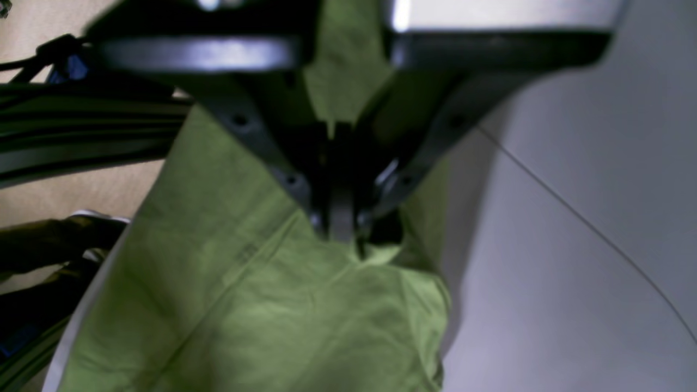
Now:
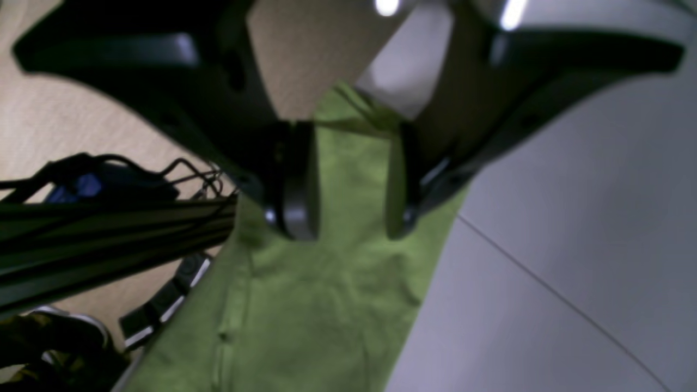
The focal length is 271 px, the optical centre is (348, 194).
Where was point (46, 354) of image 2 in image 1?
[88, 252]
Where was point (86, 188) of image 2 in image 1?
[75, 72]
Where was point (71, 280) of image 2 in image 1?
[71, 151]
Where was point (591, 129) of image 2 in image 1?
out of view
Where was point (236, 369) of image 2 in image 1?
[223, 223]
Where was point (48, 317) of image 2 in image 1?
[88, 220]
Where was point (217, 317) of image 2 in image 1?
[198, 178]
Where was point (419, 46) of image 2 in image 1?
out of view
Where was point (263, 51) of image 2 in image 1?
out of view
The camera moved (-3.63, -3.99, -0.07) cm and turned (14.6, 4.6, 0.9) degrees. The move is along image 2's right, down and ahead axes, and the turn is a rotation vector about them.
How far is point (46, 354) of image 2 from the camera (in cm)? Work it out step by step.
In image 1: (88, 252)
Lens distortion: too large to triangulate
Depth ≈ 83.3 cm
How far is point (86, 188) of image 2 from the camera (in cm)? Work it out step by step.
In image 1: (75, 72)
Lens distortion: too large to triangulate
Depth ≈ 26.6 cm
